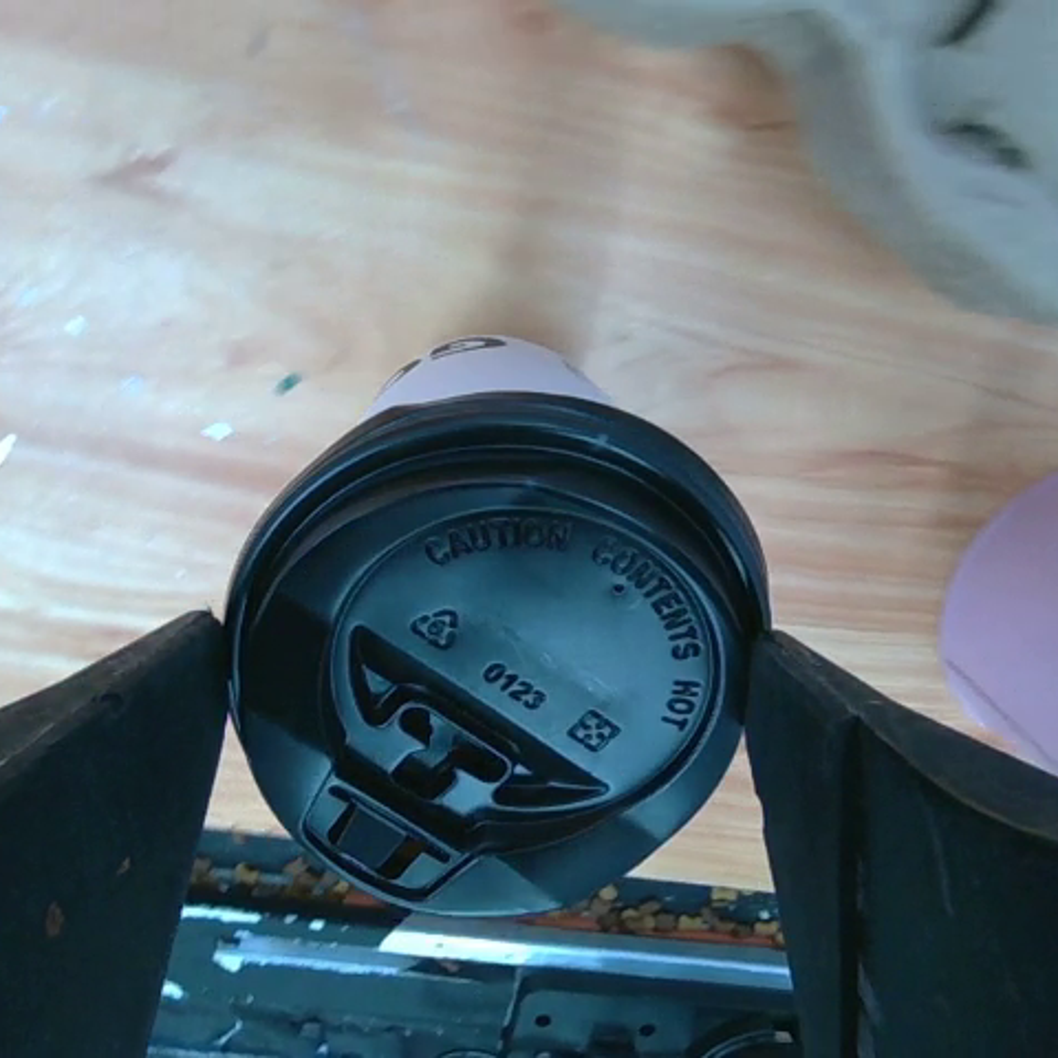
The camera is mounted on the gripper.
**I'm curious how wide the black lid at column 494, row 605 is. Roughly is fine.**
7 cm

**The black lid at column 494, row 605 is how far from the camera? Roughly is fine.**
13 cm

